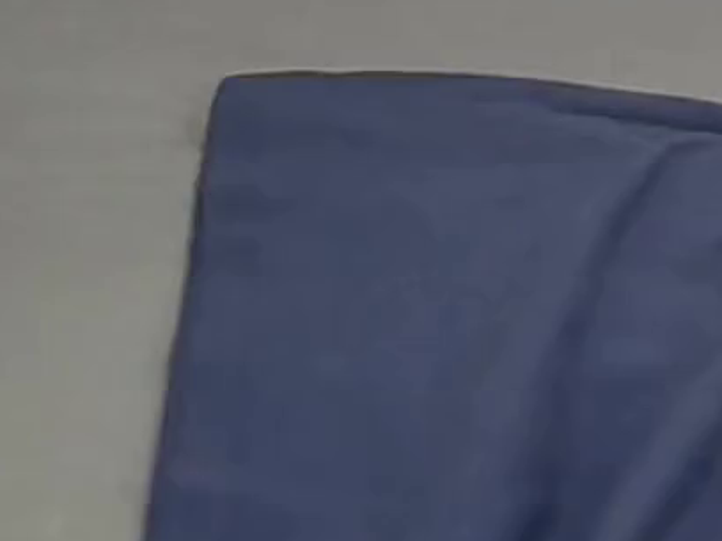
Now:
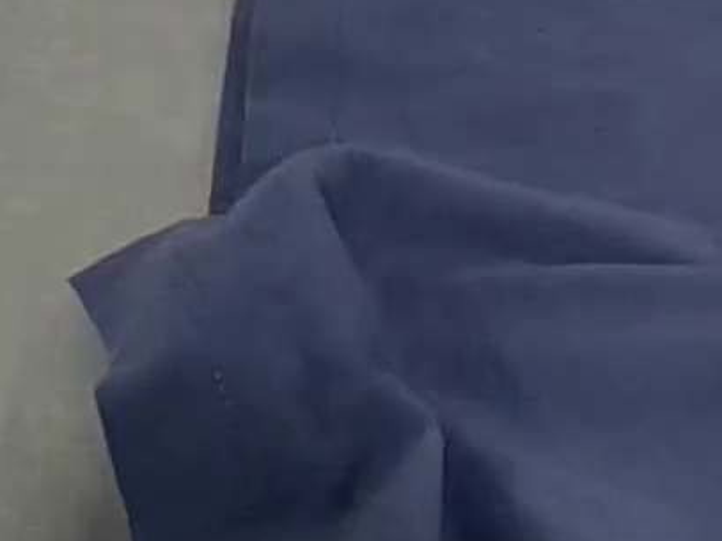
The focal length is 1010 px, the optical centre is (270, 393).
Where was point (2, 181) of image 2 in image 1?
[67, 261]
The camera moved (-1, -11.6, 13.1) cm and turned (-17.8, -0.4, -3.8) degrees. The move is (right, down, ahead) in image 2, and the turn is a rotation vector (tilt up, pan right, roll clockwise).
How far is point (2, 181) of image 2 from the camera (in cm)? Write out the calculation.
Same point in image 1: (67, 261)
Lens distortion: too large to triangulate
Depth by eye: about 19.2 cm
